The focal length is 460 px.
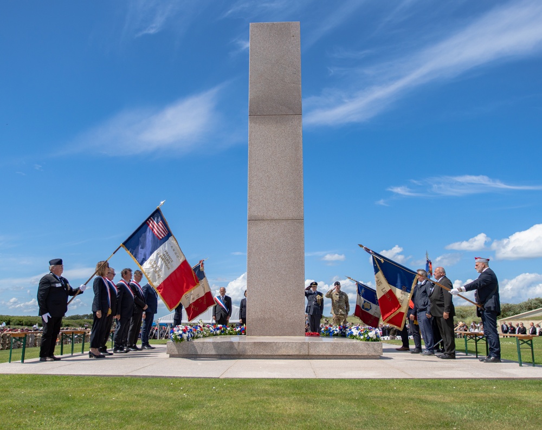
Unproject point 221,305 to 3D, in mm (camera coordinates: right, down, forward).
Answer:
(-1634, 2974, 15273)

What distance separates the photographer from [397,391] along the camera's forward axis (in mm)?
5523

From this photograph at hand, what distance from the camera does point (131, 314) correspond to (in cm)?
1100

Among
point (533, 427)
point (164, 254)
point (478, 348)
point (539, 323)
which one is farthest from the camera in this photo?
point (539, 323)

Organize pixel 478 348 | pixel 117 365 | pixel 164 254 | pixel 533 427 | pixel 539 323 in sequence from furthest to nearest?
pixel 539 323 → pixel 478 348 → pixel 164 254 → pixel 117 365 → pixel 533 427

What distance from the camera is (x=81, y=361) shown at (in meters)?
8.67

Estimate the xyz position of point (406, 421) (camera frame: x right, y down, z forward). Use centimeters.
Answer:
(124, 190, 426)

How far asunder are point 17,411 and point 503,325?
33.5 metres

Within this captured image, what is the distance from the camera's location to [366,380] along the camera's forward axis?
6.32 meters

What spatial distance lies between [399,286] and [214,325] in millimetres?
4604

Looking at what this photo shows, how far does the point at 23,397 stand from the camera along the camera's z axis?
5.21 metres

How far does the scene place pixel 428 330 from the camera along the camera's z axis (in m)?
10.3

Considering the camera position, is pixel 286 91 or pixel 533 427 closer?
pixel 533 427

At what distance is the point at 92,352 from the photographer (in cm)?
934

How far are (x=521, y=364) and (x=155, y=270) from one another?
281 inches

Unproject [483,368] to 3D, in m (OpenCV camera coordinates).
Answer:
(3.51, 2.53, 7.64)

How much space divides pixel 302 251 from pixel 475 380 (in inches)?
192

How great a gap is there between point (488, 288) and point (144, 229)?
7.05m

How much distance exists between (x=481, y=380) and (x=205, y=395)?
376cm

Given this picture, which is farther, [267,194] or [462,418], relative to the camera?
[267,194]

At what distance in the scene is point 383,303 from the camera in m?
11.0

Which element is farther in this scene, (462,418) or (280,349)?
(280,349)

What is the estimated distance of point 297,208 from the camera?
422 inches
